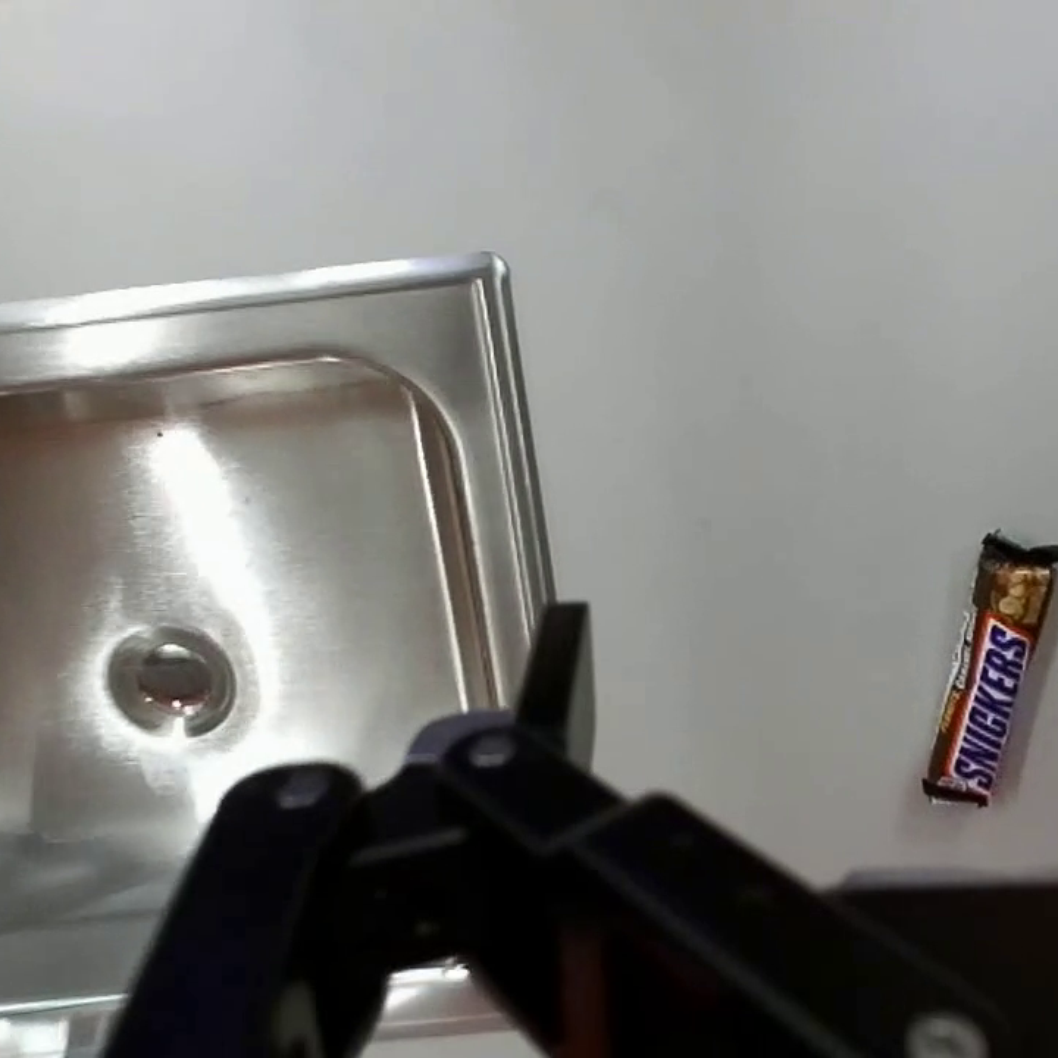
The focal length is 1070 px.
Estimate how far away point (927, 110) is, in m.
0.404
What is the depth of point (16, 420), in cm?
54.8
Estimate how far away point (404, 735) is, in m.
0.599
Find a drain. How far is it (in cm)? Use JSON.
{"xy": [169, 670], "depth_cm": 59.3}
